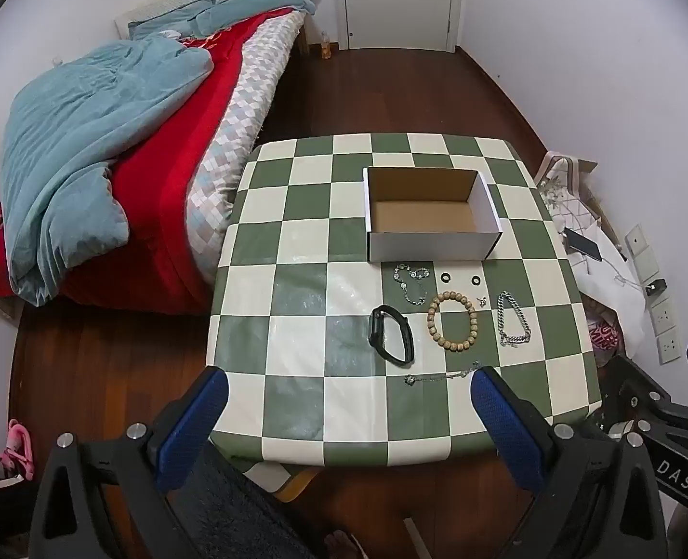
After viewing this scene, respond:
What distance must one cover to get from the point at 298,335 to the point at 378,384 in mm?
116

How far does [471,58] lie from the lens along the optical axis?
59.47 inches

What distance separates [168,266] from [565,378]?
68.9 cm

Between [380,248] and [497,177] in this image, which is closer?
[380,248]

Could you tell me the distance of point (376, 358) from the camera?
0.343m

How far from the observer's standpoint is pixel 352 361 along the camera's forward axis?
343mm

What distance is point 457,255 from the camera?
1.247 ft

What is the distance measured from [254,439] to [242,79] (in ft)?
2.908

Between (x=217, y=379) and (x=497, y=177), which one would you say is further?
(x=497, y=177)

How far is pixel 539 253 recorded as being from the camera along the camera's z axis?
0.392 m

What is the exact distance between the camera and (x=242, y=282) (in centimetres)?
40.1

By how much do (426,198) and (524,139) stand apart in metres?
1.218

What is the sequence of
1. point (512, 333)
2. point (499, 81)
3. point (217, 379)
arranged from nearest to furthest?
point (217, 379)
point (512, 333)
point (499, 81)

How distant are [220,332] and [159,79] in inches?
28.21

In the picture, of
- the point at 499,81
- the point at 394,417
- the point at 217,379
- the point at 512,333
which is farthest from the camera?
the point at 499,81

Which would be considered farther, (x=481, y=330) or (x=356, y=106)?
(x=356, y=106)

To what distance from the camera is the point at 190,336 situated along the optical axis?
0.831 metres

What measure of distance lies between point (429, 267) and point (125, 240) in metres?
0.507

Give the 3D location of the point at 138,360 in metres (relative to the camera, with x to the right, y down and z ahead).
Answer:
(-0.698, 0.271, 0.799)

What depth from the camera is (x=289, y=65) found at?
1660 mm

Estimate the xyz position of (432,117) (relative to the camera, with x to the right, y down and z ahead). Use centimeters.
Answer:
(43.3, -79.7, 124.8)

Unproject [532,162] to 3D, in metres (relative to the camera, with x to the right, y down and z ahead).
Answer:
(0.873, -0.548, 1.091)

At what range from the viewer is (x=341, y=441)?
11.79 inches
